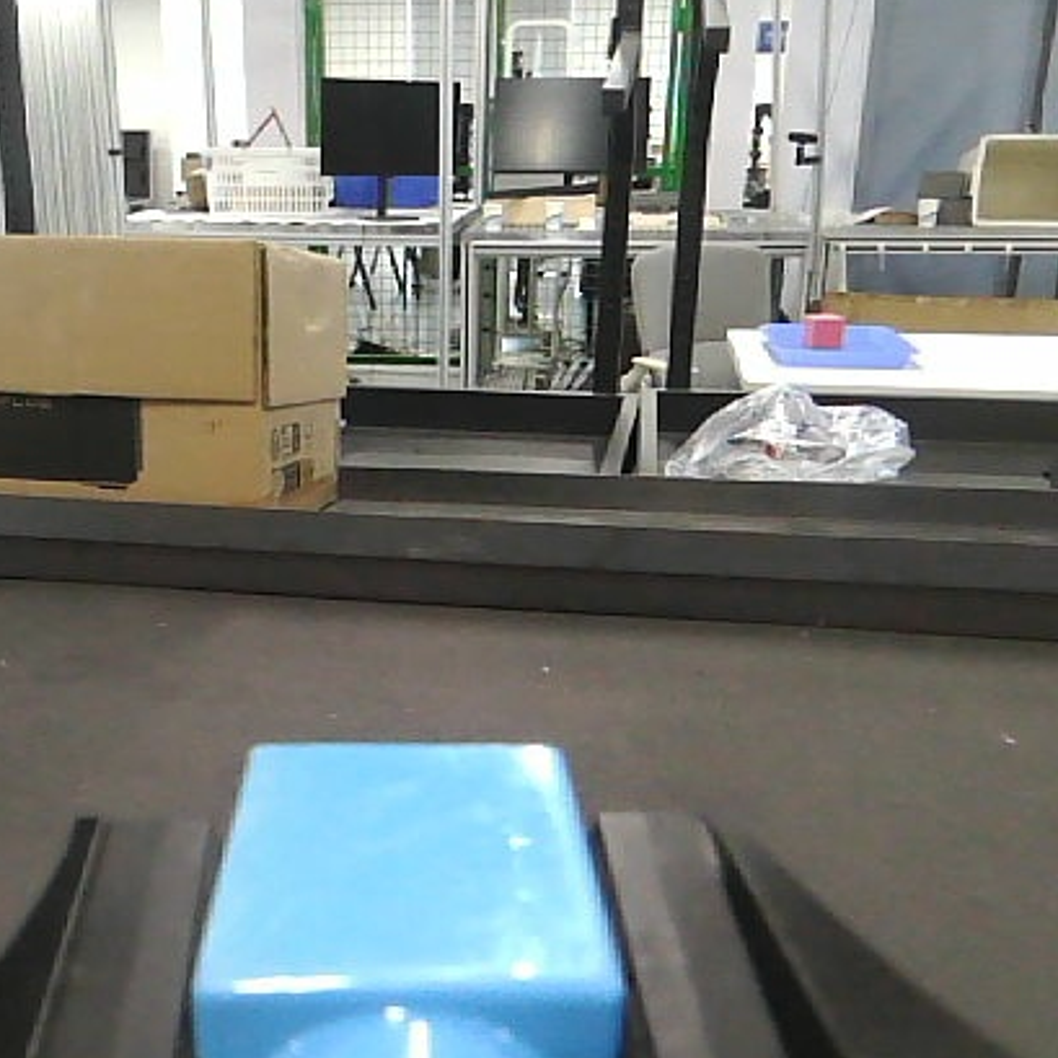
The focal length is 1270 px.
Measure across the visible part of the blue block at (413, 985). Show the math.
Actual size ≈ 3.2 cm
Edge pixels: (195, 985), (624, 985)
Apparent size = 624 − 195 = 429 px
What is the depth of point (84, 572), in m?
1.102
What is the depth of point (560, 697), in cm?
88.1
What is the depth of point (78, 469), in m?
1.100
